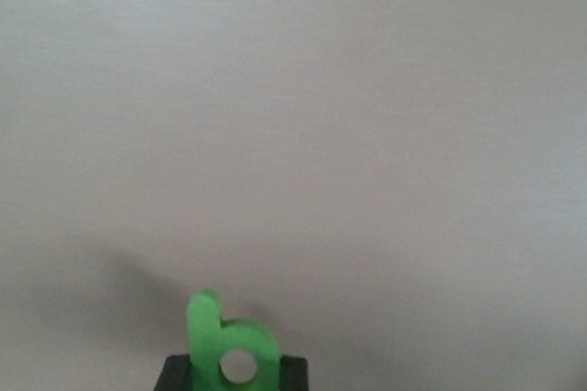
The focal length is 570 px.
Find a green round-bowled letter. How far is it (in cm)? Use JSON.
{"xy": [216, 337], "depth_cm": 15.3}
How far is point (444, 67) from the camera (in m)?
0.20
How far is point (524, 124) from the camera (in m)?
0.20
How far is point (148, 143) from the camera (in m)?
0.19
